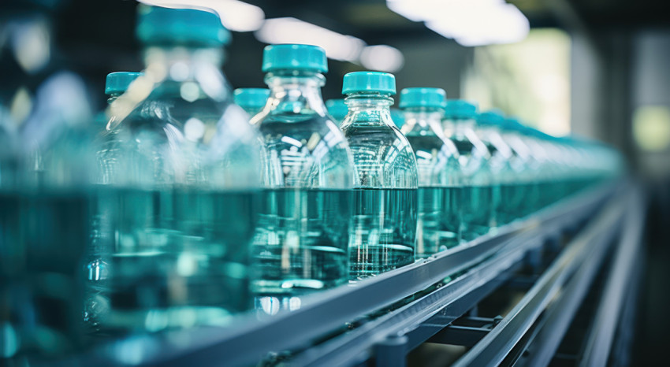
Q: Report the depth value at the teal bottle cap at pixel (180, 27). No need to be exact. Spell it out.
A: Forty-two centimetres.
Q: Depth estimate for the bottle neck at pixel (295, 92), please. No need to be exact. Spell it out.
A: Fifty-five centimetres.
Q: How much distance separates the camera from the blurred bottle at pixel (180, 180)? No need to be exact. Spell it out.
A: Forty-four centimetres.
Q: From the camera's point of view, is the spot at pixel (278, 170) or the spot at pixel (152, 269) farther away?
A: The spot at pixel (278, 170).
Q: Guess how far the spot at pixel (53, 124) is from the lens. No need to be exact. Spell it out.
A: Forty-one centimetres.
